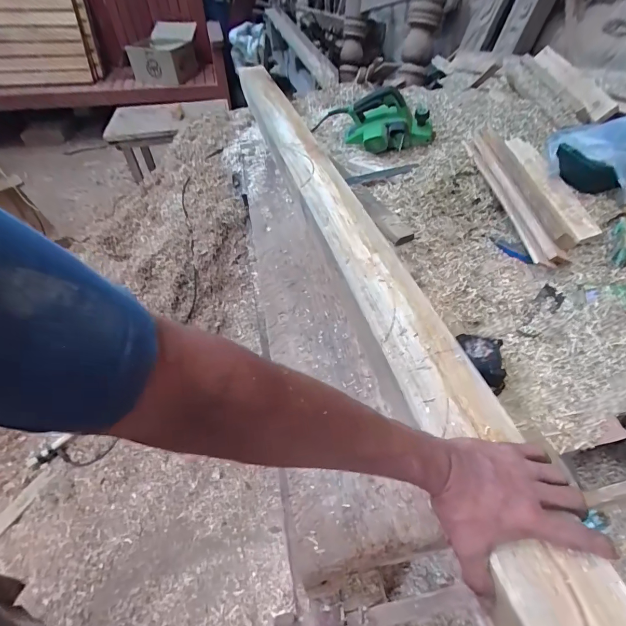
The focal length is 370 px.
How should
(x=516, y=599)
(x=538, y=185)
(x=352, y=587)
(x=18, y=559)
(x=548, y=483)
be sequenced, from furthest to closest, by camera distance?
(x=18, y=559) > (x=538, y=185) > (x=352, y=587) > (x=548, y=483) > (x=516, y=599)

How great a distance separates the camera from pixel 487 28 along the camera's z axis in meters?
1.499

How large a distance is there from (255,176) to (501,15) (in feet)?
3.957

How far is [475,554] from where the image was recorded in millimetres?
336

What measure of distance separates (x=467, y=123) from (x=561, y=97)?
257 mm

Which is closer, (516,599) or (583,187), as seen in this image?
(516,599)

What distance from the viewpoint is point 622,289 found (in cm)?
65.4

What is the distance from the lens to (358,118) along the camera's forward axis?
3.858 feet

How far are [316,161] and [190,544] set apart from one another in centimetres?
114.4

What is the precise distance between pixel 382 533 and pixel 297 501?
0.117 metres

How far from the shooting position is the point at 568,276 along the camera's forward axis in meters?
0.722

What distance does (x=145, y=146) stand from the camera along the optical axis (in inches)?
84.50

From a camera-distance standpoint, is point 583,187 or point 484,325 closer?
point 484,325

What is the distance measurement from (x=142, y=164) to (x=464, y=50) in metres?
1.782

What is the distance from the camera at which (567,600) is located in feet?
1.037

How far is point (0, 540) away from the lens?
1.155m

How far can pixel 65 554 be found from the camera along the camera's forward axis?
1.122 metres

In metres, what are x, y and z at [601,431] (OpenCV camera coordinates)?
(0.429, 0.176, 0.523)

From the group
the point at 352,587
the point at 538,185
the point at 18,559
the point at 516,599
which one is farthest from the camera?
the point at 18,559

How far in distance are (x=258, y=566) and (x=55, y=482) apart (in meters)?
0.738

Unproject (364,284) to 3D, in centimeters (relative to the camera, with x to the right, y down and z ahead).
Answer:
(8.8, -4.7, 62.4)

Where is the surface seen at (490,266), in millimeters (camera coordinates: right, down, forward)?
(376, -97, 770)

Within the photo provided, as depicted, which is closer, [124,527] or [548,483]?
[548,483]
